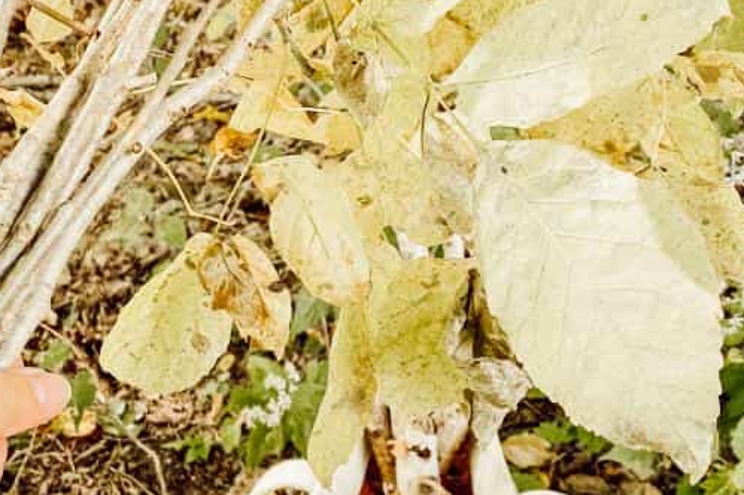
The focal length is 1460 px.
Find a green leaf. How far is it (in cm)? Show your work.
Position in the image: (603, 295)
Endpoints: (509, 145), (705, 465)
Size in the image = √((705 - 509)² + (465 - 145)²) = 375 px
Physical size ≈ 13.5 cm
Depth = focal length × physical size / size in the image = 1460 × 13.5 / 375 = 52.6 cm
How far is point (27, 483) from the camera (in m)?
1.574
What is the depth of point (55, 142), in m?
0.793
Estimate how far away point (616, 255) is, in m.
0.526
